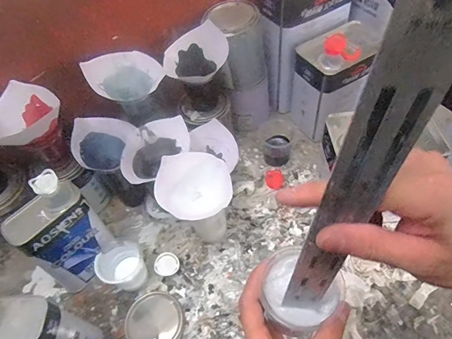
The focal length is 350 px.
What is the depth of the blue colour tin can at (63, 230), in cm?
57.5
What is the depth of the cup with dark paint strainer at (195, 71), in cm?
65.7
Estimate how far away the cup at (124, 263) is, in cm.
59.7
